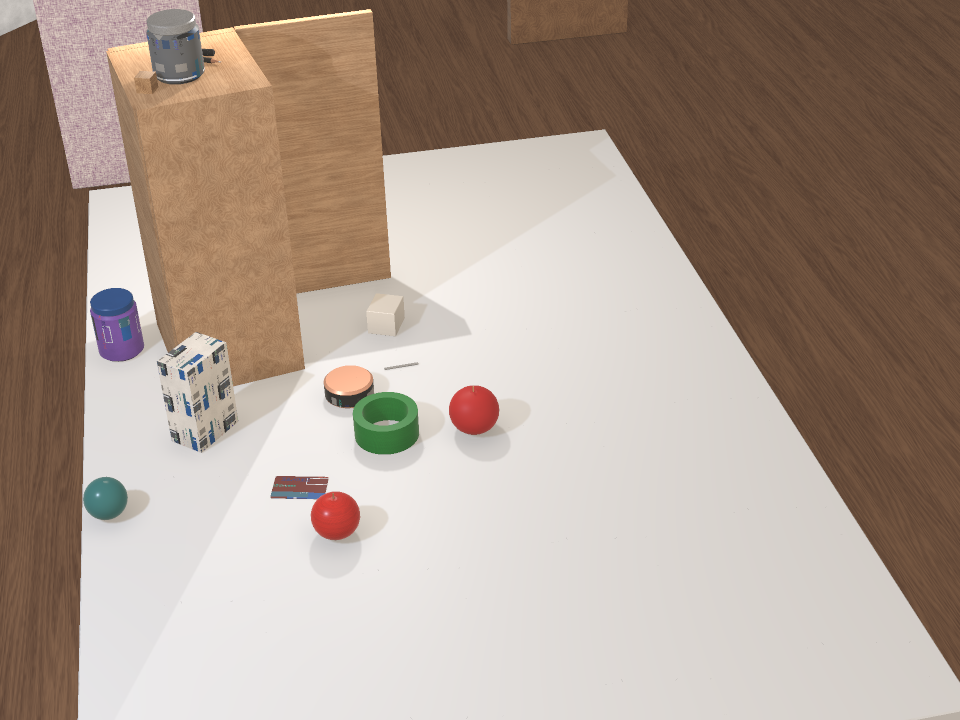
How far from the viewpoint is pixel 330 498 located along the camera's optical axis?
214.2cm

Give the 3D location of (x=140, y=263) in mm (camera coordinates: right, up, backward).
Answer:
(-674, 192, -2839)

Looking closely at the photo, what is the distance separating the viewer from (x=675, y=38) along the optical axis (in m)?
5.313

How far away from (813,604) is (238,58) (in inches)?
48.52

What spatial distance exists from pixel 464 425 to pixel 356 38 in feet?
2.312

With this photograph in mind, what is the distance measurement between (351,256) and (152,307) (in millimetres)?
389

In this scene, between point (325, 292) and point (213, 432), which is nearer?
point (213, 432)

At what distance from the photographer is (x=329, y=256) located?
2.704 metres

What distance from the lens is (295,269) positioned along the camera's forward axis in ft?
8.858

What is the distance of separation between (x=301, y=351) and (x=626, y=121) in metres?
2.512

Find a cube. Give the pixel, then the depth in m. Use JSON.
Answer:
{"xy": [146, 82], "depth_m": 2.194}

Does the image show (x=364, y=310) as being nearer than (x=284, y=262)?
No

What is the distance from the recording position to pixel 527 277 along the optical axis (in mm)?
2763

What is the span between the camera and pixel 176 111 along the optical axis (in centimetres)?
218.2

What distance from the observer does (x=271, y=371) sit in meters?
2.508

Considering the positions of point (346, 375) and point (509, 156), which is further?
point (509, 156)

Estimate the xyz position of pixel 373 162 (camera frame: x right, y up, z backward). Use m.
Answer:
(-0.195, 0.362, -2.618)

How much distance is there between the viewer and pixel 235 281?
2.383 meters
